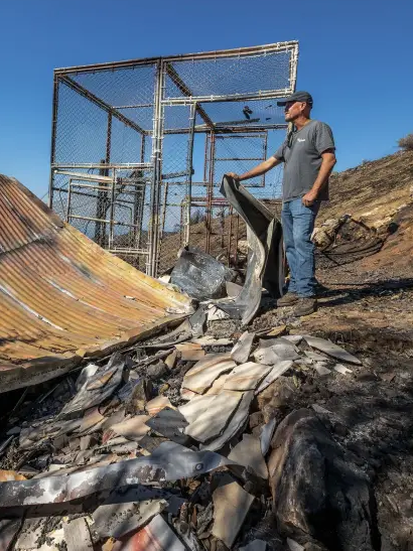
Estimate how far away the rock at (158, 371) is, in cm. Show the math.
Endpoints: (146, 376), (167, 366)
Real size ≈ 18.0 cm
Size in the image = √((167 - 146)² + (376 - 366)²) = 23 px
Focal length ≈ 400 px
Depth = focal length · real size / size in the image = 400 · 18.0 / 23 = 313.0 cm
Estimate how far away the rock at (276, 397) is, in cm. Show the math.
Endpoints: (280, 377), (280, 418)
Real size ≈ 23.0 cm
Size in the image = 418 - 377 = 41 px
Depth = focal length · real size / size in the image = 400 · 23.0 / 41 = 224.4 cm
